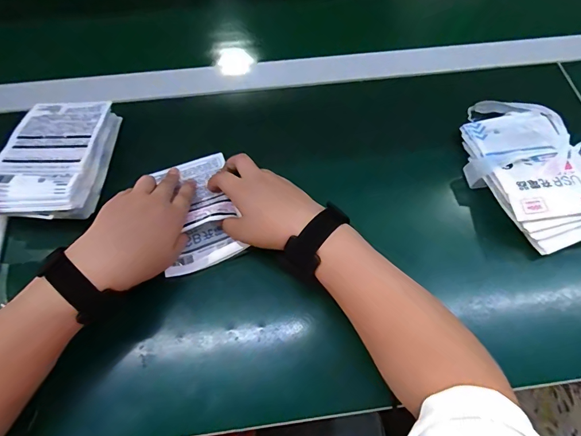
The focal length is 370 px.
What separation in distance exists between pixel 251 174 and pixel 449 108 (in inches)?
16.67

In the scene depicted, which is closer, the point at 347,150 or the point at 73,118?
the point at 73,118

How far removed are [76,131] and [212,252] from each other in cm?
21.5

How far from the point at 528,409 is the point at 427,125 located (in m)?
0.787

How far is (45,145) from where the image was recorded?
16.47 inches

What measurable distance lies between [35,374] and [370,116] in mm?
548

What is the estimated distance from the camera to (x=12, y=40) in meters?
0.678

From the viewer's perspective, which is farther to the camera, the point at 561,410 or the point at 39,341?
the point at 561,410

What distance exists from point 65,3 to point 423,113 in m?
0.685

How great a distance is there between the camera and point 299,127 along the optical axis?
22.79 inches

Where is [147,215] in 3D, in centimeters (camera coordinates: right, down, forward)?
(-13.3, -0.4, 35.3)

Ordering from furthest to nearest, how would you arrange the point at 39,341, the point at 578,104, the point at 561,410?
1. the point at 561,410
2. the point at 578,104
3. the point at 39,341

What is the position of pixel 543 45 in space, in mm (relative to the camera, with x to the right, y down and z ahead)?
(383, -262, 543)

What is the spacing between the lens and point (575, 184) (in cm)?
39.2

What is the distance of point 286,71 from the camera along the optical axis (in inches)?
21.43

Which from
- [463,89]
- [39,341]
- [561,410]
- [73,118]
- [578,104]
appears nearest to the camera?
[39,341]

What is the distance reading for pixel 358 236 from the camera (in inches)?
13.40

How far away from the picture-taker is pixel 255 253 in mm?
396

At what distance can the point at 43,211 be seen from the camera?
15.17 inches

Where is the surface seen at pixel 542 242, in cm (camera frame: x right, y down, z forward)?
(26.7, 2.5, 39.0)

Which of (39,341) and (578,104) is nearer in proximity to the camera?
(39,341)

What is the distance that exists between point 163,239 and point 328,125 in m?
0.351

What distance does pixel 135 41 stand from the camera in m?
0.928
